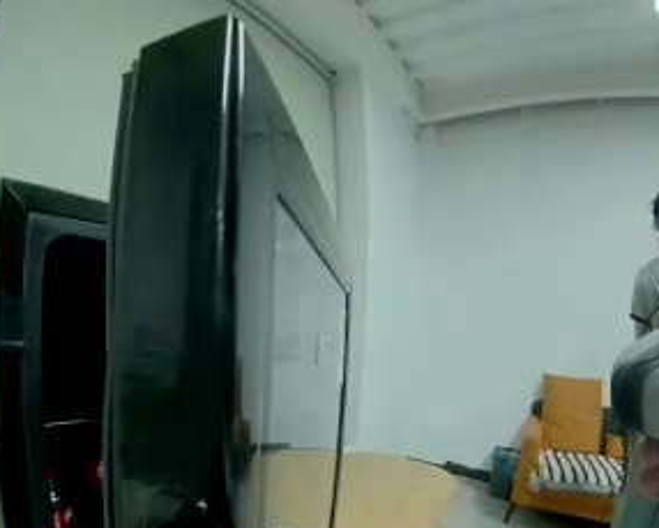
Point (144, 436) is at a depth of 8 cm.
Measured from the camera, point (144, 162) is 11 cm away.
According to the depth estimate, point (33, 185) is 18 cm from the camera.
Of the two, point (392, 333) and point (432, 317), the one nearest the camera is point (392, 333).
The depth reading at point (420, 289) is 261 cm.
